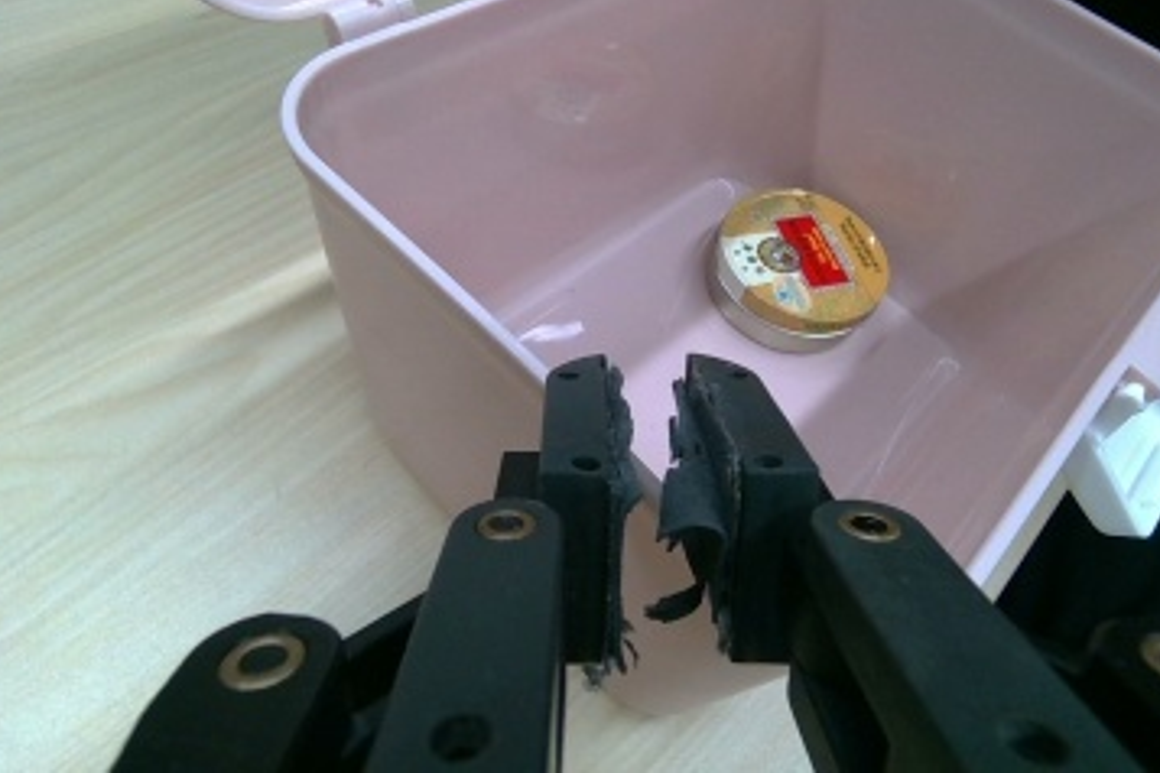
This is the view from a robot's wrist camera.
where is the white latch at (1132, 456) relative to the camera? answer as x, y, z in inches, using x forward, y left, z up. (6.0, -4.7, -0.6)
